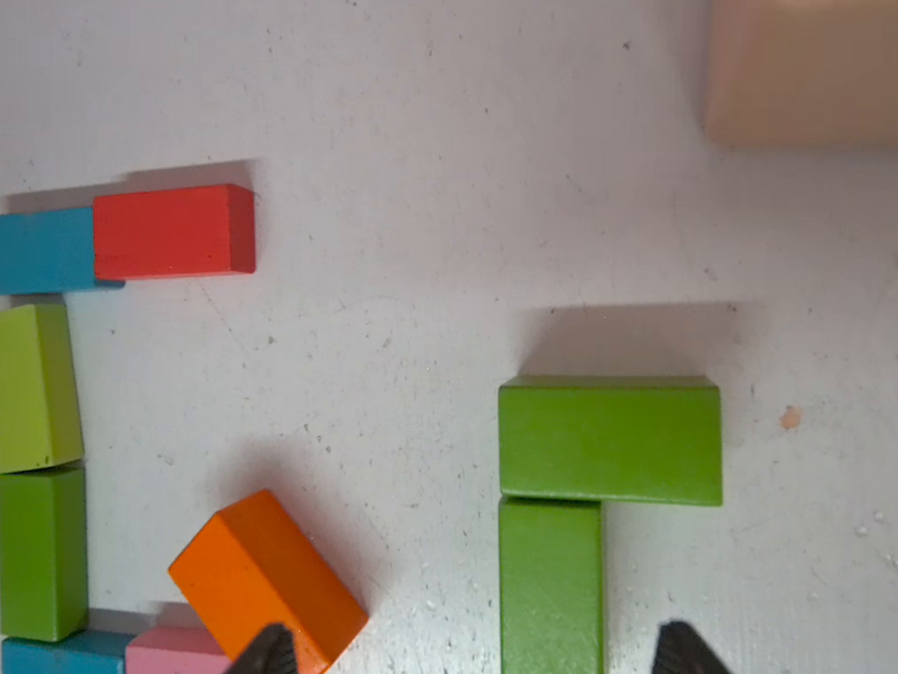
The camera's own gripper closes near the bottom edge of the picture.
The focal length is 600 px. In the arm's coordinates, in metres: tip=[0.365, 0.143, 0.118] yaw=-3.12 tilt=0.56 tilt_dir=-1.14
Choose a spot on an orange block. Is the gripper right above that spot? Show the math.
Orange block: pixel (253, 576)
Going straight down, the gripper lands at: (551, 517)
Offset right in the image ≈ -0.097 m
Offset up in the image ≈ -0.026 m
Image right, in the arm's axes = (cos(yaw), sin(yaw)) = (cos(-3.12), sin(-3.12)) = (-1.000, -0.022)
Image up, in the arm's axes = (-sin(yaw), cos(yaw)) = (0.022, -1.000)
Move = offset right × image right + offset up × image up = -0.097 × (-1.000, -0.022) + (-0.026) × (0.022, -1.000) = (0.096, 0.028) m
Target = tip + move = (0.365, 0.143) + (0.096, 0.028) = (0.461, 0.171) m
Length of the move = √(0.096² + 0.028²) = 0.100 m
Lined up (within 0.02 m)? 0.100 ≥ 0.02, so no
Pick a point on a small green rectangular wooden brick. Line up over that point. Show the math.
Small green rectangular wooden brick: pixel (549, 531)
Going straight down, the gripper lands at: (551, 517)
Offset right in the image ≈ 0.000 m
Offset up in the image ≈ -0.004 m
Image right, in the arm's axes = (cos(yaw), sin(yaw)) = (cos(-3.12), sin(-3.12)) = (-1.000, -0.022)
Image up, in the arm's axes = (-sin(yaw), cos(yaw)) = (0.022, -1.000)
Move = offset right × image right + offset up × image up = 0.000 × (-1.000, -0.022) + (-0.004) × (0.022, -1.000) = (0.000, 0.004) m
Target = tip + move = (0.365, 0.143) + (0.000, 0.004) = (0.365, 0.147) m
Length of the move = √(0.000² + 0.004²) = 0.004 m
Lined up already (within 0.02 m)? 0.004 < 0.02, so yes
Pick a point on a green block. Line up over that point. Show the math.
Green block: pixel (596, 439)
Going straight down, the gripper lands at: (551, 517)
Offset right in the image ≈ 0.013 m
Offset up in the image ≈ 0.022 m
Image right, in the arm's axes = (cos(yaw), sin(yaw)) = (cos(-3.12), sin(-3.12)) = (-1.000, -0.022)
Image up, in the arm's axes = (-sin(yaw), cos(yaw)) = (0.022, -1.000)
Move = offset right × image right + offset up × image up = 0.013 × (-1.000, -0.022) + 0.022 × (0.022, -1.000) = (-0.013, -0.022) m
Target = tip + move = (0.365, 0.143) + (-0.013, -0.022) = (0.352, 0.121) m
Length of the move = √((-0.013)² + (-0.022)²) = 0.026 m
Lined up already (within 0.02 m)? 0.026 ≥ 0.02, so no
